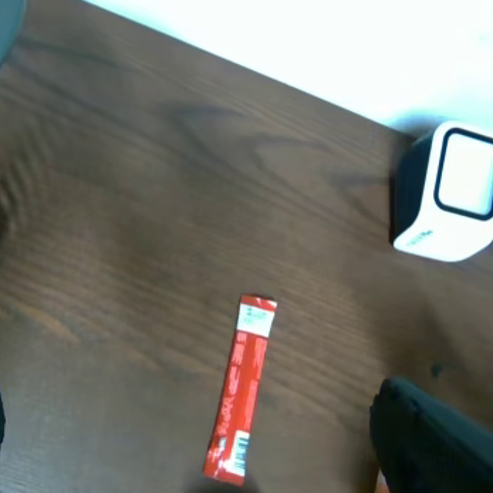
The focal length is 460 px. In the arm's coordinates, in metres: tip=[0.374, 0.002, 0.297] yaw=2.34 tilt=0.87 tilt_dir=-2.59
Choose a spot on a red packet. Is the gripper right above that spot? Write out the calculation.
Red packet: at (226, 459)
Spot straight below the gripper: (89, 416)
Error right in the image ≈ 0.114 m
Error up in the image ≈ -0.031 m
Image right, in the arm's axes = (cos(yaw), sin(yaw)) = (cos(2.34), sin(2.34)) = (-0.696, 0.718)
Image up, in the arm's axes = (-sin(yaw), cos(yaw)) = (-0.718, -0.696)
Move = error right × image right + error up × image up = 0.114 × (-0.696, 0.718) + (-0.031) × (-0.718, -0.696) = (-0.057, 0.103) m
Target = tip + move = (0.374, 0.002) + (-0.057, 0.103) = (0.317, 0.105) m
Distance to move = √((-0.057)² + 0.103²) = 0.118 m
Lined up (within 0.02 m)? 0.118 ≥ 0.02, so no
